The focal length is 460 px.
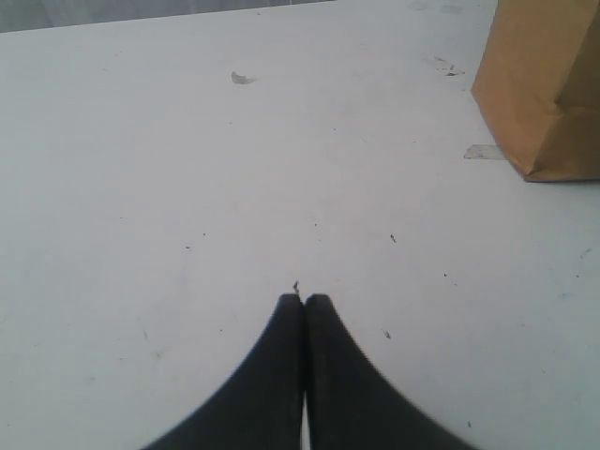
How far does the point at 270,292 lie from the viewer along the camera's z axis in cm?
28.8

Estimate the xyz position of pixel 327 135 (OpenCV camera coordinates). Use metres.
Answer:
(0.026, -0.062, 0.415)

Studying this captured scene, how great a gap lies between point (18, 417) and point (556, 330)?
0.951 feet

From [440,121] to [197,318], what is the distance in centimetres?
28.3

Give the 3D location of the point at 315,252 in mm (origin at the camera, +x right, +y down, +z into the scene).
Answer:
(11, 33, 311)

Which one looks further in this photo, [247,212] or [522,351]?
[247,212]

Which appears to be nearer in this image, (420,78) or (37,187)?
(37,187)

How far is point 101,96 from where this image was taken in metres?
0.485

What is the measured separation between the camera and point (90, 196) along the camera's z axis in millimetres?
364

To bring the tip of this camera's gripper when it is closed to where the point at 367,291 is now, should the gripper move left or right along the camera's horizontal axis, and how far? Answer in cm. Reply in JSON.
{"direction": "right", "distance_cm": 4.1}

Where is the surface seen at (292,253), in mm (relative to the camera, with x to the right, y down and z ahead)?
(-4, 33, 311)

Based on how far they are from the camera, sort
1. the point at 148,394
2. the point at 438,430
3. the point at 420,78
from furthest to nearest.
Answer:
the point at 420,78, the point at 148,394, the point at 438,430

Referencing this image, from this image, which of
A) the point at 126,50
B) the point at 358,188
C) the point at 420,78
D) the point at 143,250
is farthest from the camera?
the point at 126,50

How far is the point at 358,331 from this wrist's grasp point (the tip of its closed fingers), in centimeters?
15.4

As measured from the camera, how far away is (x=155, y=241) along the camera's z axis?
0.324 m

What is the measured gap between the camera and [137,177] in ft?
1.244

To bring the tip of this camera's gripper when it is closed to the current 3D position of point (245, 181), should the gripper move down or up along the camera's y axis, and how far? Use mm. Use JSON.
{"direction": "up", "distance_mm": 50}

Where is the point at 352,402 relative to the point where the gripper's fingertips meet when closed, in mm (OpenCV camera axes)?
(6, -2, -49)

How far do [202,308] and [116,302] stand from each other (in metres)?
0.054

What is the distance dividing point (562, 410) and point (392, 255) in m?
0.123

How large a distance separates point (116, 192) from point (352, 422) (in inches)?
13.34

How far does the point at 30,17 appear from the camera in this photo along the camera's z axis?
64.4 centimetres

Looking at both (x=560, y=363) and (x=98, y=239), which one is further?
(x=98, y=239)

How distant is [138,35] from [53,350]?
0.459 meters

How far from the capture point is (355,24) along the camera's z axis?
0.604 m

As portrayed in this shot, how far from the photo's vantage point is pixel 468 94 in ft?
1.510

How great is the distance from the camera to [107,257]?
315 millimetres
